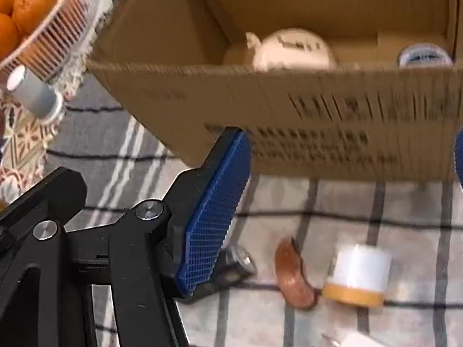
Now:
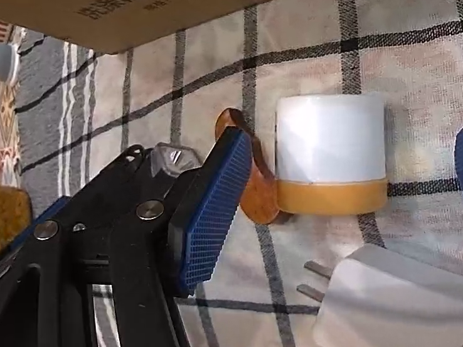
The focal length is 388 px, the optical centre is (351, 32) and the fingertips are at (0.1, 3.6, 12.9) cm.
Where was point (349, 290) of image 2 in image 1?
out of view
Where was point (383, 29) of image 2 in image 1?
[396, 218]
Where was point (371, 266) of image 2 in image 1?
[367, 337]
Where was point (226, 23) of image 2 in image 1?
[293, 183]
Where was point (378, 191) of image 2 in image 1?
[376, 297]
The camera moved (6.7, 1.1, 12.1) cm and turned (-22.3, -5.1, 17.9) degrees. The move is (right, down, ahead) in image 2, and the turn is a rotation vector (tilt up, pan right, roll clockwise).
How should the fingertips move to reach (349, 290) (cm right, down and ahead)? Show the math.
Match in image 1: out of view, so can't triangulate
Depth by eye ≈ 11.5 cm
Right of the camera ≈ -0.1 cm
Down from the camera ≈ 9.1 cm
From the fingertips = (right, down, depth) − fingertips = (-0.1, 9.1, 11.5) − (0.1, 3.6, 12.9) = (-0.2, 5.5, -1.4) cm
Between the fingers? no
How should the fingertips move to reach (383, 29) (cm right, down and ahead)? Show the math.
Match in image 1: (396, 218)
Lens distortion: too large to triangulate
Depth by eye ≈ 15.9 cm
Right of the camera = (x − centre x) × depth / focal length = (383 − 351) × 15.9 / 388 = 1.3 cm
Down from the camera = (y − centre y) × depth / focal length = (29 − 32) × 15.9 / 388 = -0.1 cm
From the fingertips = (right, down, depth) − fingertips = (1.3, -0.1, 15.9) − (0.1, 3.6, 12.9) = (1.2, -3.7, 3.0) cm
Between the fingers? no
